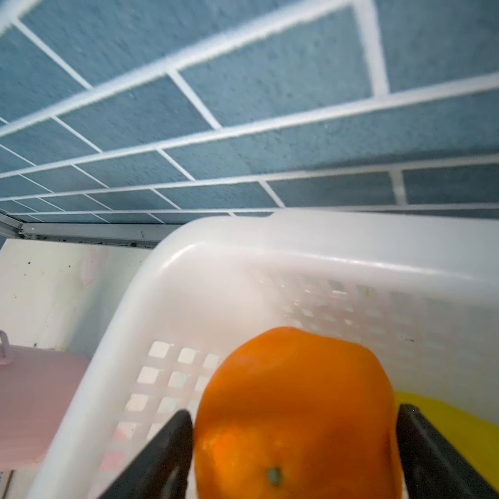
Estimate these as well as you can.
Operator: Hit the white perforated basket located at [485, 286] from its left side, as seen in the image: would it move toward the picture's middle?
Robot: no
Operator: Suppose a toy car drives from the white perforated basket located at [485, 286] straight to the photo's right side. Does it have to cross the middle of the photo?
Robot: no
